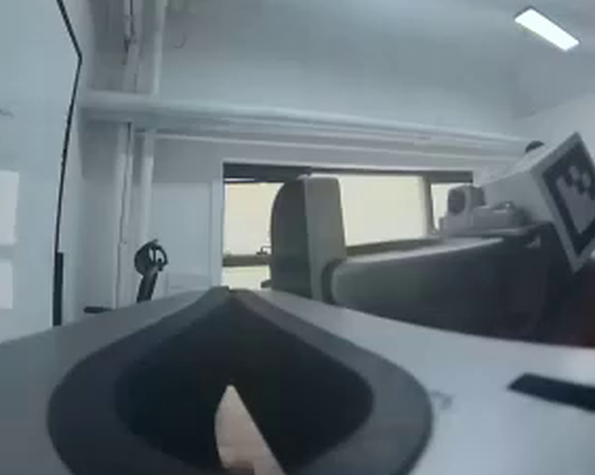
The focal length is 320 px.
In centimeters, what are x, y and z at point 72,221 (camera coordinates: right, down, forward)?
(-158.8, -2.3, 195.4)

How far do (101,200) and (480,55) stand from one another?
4.848 m

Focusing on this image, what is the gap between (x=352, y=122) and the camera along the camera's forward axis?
252.9 cm

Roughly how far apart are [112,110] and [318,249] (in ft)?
7.012

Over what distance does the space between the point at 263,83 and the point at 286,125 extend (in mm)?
624

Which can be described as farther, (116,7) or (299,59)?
(299,59)

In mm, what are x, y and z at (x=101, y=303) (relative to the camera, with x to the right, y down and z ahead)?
(-1503, 613, 2308)

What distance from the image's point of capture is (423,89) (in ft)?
11.505

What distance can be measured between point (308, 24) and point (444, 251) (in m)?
3.386

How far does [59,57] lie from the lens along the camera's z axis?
1.689ft

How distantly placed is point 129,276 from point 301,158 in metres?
1.901

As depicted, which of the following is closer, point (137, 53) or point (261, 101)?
point (137, 53)

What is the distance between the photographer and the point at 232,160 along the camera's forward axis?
2693 millimetres

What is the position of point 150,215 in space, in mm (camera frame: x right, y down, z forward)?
(-1149, -130, 2353)

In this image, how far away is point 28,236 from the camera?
0.521 meters

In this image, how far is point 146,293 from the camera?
1.631 meters

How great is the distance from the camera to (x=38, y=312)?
624mm

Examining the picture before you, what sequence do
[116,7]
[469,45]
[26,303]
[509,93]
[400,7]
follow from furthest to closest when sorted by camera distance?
[509,93]
[469,45]
[400,7]
[116,7]
[26,303]

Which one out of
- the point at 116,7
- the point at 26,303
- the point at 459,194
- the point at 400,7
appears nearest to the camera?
the point at 459,194

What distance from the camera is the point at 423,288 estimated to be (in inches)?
6.35

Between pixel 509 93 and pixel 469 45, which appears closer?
pixel 469 45

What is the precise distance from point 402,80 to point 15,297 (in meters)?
3.862

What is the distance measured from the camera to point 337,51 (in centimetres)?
296.1
